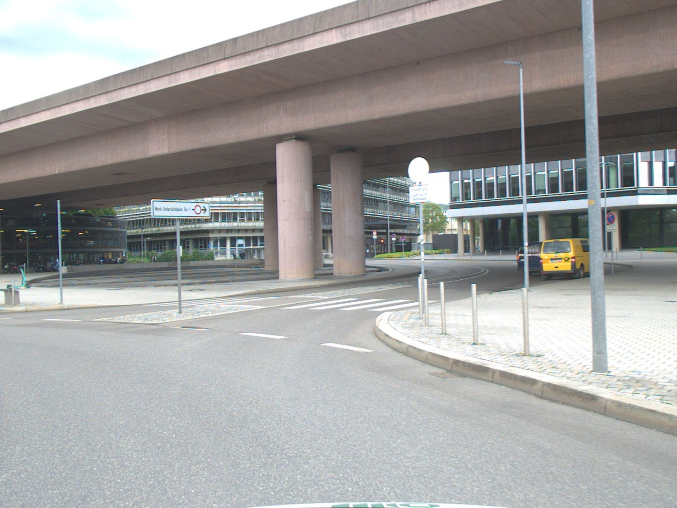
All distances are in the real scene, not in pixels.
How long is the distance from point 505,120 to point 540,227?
45.4 m

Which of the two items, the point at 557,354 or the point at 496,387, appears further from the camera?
the point at 557,354

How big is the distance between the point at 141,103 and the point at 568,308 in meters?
31.0

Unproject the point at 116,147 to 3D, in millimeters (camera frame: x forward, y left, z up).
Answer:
(48016, 15519, 7106)

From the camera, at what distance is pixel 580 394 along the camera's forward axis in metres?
7.06

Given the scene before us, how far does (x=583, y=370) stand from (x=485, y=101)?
937 inches

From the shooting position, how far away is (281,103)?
125 ft

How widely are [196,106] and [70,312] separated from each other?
785 inches

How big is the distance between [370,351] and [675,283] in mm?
19568

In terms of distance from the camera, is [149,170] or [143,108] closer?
[143,108]

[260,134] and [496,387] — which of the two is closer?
[496,387]

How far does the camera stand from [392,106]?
3341 cm

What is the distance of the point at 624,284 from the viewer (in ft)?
87.0

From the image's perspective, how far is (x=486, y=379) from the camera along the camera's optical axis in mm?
8686

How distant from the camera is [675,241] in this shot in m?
74.7

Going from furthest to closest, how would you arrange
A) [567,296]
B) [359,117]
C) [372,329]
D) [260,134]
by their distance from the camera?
[260,134] > [359,117] > [567,296] > [372,329]

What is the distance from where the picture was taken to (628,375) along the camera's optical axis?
781 cm

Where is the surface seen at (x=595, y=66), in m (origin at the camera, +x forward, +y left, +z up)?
(8.07, -3.06, 2.13)

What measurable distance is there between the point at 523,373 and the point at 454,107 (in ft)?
81.1

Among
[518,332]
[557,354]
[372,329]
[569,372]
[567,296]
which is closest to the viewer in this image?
[569,372]

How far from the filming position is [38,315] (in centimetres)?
2361

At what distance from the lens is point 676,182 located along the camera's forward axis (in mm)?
69932

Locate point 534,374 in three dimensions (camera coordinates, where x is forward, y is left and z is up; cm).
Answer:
(800, -231, -135)
